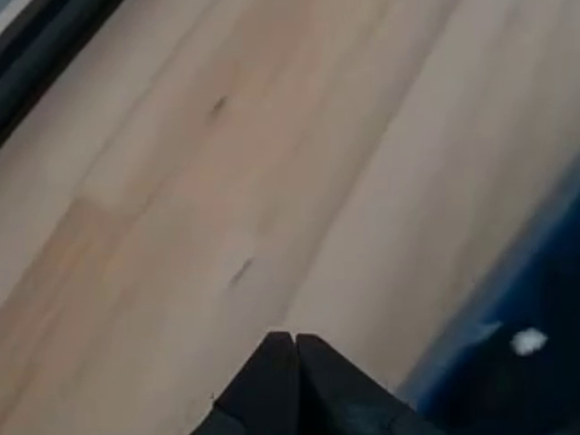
What distance is the surface at (481,414) from the camera at? 198 millimetres
What distance is the surface at (171,109) from the camera at? 251 millimetres
What distance is the surface at (8,164) from the camera at? 229 millimetres
What distance is the surface at (292,28) from the camera at? 280 millimetres
What distance is the surface at (185,147) from the camera at? 244 millimetres
What distance is the surface at (113,77) from the camera at? 254 millimetres
Determine the distance from the surface at (8,164) to the surface at (292,28). 141 millimetres
